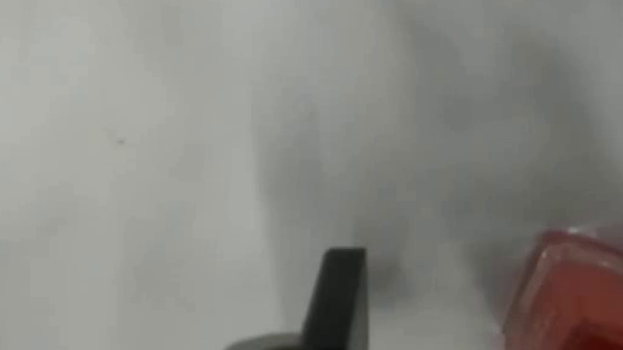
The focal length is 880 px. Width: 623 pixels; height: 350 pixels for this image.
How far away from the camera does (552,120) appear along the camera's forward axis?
0.556 feet

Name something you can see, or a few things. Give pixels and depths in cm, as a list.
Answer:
- red nail polish bottle (586, 321): 14.4 cm

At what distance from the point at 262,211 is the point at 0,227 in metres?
0.053

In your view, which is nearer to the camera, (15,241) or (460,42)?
(460,42)

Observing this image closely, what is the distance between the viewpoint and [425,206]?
0.584ft

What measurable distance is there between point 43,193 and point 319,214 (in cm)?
5.5

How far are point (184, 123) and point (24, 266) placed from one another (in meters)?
0.047

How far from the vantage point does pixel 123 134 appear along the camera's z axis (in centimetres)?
18.2

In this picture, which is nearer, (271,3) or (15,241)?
(271,3)

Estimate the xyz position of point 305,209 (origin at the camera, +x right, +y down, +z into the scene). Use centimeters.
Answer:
(-0.1, 0.7, 18.1)

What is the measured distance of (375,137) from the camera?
0.175 meters

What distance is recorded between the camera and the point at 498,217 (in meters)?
0.177

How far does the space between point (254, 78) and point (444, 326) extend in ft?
0.212

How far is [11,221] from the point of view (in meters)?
0.191

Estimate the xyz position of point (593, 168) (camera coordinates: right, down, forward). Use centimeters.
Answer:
(5.6, -0.1, 17.1)

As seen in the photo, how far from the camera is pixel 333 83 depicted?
173 mm

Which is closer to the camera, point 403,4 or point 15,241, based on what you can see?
point 403,4

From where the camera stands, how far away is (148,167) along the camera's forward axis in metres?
0.183
